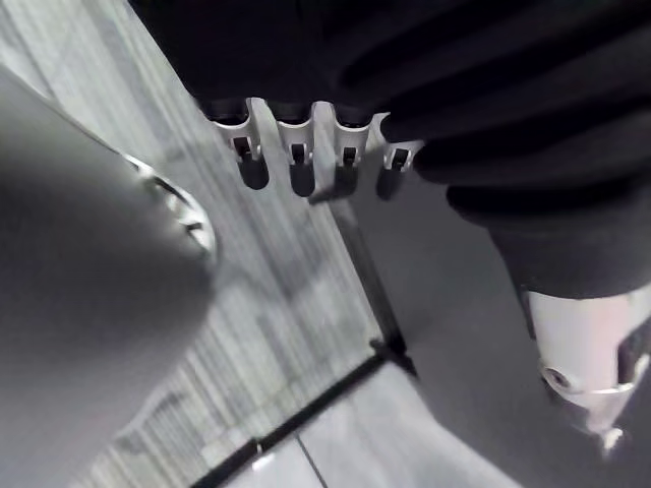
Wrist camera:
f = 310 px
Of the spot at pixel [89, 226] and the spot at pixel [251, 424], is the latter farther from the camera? Yes.
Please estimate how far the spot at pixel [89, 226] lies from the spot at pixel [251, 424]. 68cm.
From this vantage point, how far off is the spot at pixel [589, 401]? 10cm.
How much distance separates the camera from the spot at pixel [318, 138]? 71cm.
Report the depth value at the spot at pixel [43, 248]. 12cm.
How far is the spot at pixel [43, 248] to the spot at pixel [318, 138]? 65cm.
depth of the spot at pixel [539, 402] 37cm.
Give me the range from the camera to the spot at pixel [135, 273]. 18cm.
